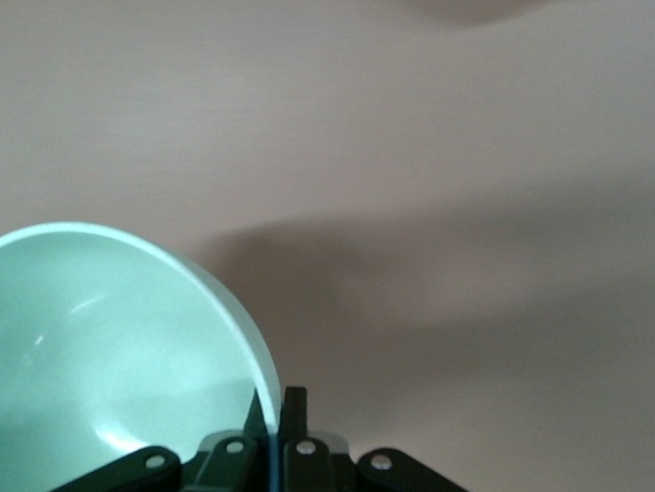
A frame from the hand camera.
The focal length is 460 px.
**Question:** I want the depth gap: how far behind the spot at <188, 482> is the green bowl near <76, 341>? Use inches.
**Answer:** 2.8 inches

**Question:** Say which is nearer to the lens: the spot at <418, 303> or the spot at <163, 436>.
**Answer:** The spot at <163, 436>

**Question:** For this image, is the spot at <192, 357> less than 10 inches away from the camera? True or false?
**Answer:** True

**Question:** At what distance from the camera does the spot at <107, 171> appear? Use inches.
**Answer:** 10.1 inches

**Question:** If I'm looking through this camera, how far away is the spot at <510, 55>? Use inches.
**Answer:** 9.1 inches

